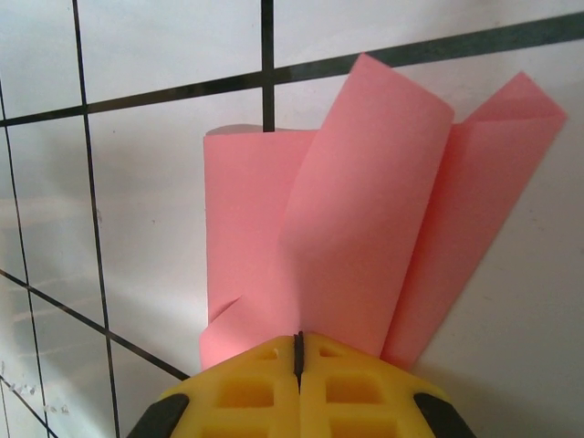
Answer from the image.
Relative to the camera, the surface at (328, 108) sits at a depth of 0.08 m.
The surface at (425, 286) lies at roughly 0.07 m from the camera.
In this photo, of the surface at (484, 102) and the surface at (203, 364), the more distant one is the surface at (203, 364).
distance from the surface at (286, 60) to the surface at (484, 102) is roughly 0.05 m
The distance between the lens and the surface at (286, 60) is 0.09 m.
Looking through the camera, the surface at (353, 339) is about 0.08 m away.
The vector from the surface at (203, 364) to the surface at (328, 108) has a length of 0.09 m.
